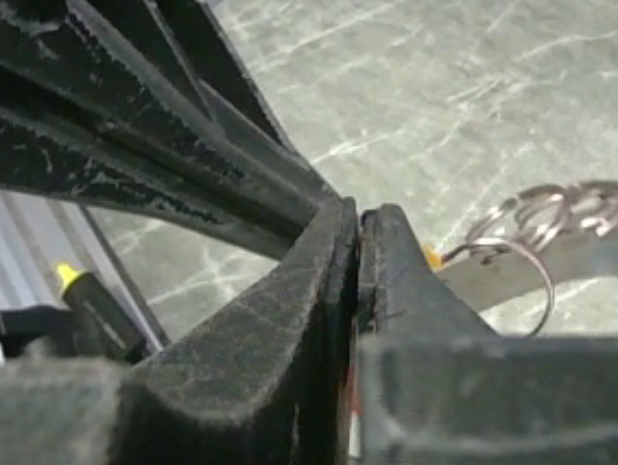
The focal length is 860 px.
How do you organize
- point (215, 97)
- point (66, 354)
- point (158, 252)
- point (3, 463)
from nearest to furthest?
1. point (3, 463)
2. point (215, 97)
3. point (66, 354)
4. point (158, 252)

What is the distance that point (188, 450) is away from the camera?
0.163 ft

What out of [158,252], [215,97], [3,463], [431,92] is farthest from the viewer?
[158,252]

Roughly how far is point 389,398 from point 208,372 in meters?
0.04

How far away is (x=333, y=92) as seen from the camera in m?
0.63

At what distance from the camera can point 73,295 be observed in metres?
0.62

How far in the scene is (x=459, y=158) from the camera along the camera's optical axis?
56.8 centimetres

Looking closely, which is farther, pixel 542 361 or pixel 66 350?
pixel 66 350

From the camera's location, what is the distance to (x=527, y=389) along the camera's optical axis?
43 millimetres

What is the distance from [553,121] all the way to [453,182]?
78mm

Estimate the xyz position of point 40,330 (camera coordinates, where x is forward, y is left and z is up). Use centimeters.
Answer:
(46.9, 13.7, -4.9)

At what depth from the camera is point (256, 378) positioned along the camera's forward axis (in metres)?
0.08

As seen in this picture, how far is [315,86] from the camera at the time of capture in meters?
0.64

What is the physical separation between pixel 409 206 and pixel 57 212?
0.28m

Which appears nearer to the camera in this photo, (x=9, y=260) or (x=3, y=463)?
(x=3, y=463)

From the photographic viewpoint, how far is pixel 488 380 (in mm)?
44

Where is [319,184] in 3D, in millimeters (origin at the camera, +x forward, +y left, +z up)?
(177, -2, 10)

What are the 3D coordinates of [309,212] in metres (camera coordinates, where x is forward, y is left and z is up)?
(0.167, 0.000, 0.004)

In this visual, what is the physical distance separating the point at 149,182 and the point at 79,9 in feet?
0.11

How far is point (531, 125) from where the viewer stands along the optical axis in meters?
0.56

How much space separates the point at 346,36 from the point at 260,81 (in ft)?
0.24

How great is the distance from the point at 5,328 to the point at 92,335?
0.176ft
